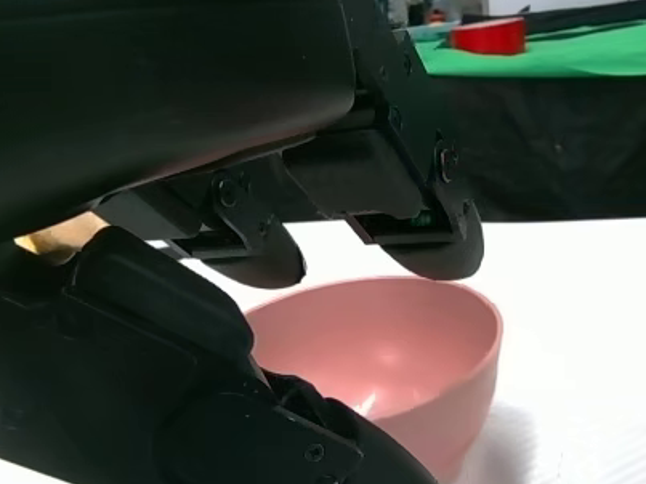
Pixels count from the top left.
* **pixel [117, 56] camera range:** 6.7 centimetres
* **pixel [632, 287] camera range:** 37.1 centimetres
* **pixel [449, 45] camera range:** 87.1 centimetres
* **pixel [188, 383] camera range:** 9.4 centimetres
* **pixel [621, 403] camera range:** 26.5 centimetres
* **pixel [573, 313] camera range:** 35.4 centimetres
